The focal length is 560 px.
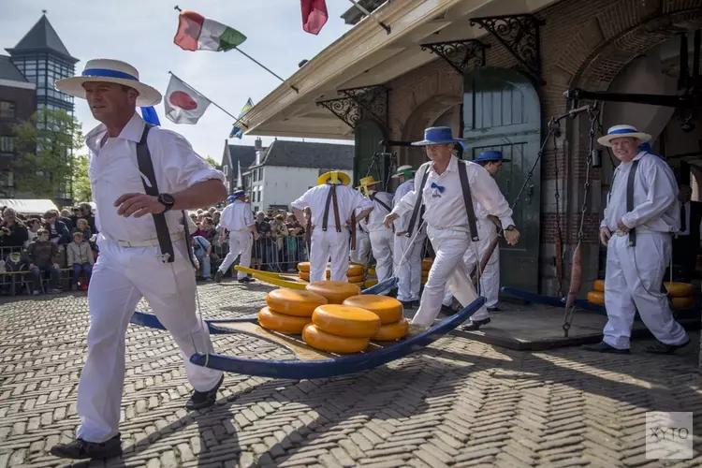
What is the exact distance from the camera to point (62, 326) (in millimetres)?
7535

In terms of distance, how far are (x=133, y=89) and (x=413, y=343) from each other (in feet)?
9.21

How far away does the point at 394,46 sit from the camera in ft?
32.0

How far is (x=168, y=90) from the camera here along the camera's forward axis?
16031 millimetres

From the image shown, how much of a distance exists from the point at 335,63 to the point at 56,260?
23.9 ft

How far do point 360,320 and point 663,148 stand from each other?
1099cm

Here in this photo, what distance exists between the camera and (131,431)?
352 centimetres

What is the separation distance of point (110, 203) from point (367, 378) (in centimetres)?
251

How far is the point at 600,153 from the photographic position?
5750mm

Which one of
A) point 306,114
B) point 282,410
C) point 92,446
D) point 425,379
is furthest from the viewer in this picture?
point 306,114

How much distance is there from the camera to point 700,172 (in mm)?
14727

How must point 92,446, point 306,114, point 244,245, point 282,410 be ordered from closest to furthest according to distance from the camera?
point 92,446, point 282,410, point 244,245, point 306,114

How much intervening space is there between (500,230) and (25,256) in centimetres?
1020

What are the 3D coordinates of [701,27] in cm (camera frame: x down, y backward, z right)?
(-271, -731, 461)

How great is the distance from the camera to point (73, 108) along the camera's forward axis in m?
63.3

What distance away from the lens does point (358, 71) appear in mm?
11289

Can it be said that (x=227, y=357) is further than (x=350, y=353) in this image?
No

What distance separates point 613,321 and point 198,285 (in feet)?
31.9

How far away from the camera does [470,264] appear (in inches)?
311

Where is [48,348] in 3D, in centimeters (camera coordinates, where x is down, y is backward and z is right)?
(125, -607, -330)

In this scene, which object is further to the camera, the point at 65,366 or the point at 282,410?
the point at 65,366

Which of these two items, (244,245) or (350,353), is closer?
(350,353)

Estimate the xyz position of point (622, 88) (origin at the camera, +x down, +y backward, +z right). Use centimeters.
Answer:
(-229, -877, 428)
